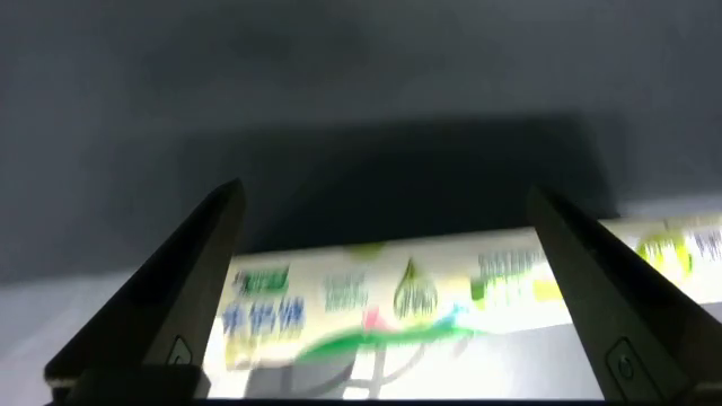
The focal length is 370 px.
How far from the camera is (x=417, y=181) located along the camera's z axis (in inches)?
8.03

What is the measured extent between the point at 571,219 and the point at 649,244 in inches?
3.15

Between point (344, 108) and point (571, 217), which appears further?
point (344, 108)

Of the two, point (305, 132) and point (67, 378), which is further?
point (305, 132)

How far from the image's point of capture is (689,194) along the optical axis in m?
0.223

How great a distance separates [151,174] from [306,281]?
0.361ft

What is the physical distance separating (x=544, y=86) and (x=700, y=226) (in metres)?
0.109

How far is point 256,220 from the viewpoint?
0.191 m

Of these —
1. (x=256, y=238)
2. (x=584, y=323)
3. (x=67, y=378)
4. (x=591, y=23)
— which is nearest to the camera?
(x=67, y=378)

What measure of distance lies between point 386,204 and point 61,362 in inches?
6.02

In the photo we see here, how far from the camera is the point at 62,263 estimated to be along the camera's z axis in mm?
178

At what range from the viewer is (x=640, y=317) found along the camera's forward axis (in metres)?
0.076

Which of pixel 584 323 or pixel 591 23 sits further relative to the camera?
pixel 591 23

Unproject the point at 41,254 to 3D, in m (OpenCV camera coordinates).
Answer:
(-0.154, 0.022, 0.177)

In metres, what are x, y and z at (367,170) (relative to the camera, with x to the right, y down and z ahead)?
(0.003, -0.020, 0.201)

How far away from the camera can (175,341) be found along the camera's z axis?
0.255 ft

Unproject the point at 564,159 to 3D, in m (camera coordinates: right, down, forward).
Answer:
(0.118, -0.029, 0.217)

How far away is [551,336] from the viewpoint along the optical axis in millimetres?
201

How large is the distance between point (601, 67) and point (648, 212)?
93 millimetres

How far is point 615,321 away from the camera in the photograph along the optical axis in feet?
0.272

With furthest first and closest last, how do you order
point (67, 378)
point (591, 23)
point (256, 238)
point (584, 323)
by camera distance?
point (591, 23) > point (256, 238) > point (584, 323) > point (67, 378)

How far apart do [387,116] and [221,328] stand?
0.137 metres

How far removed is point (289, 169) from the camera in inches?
7.74
